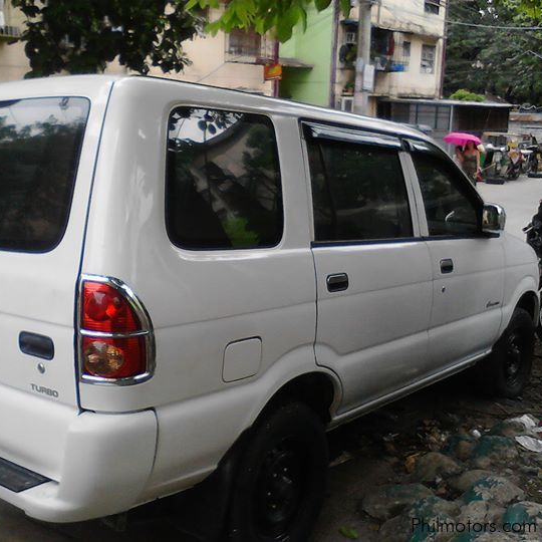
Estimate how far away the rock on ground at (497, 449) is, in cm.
383.0
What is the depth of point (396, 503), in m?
3.330
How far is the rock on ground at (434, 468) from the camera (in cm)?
362.3
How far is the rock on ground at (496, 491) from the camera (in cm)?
319.5
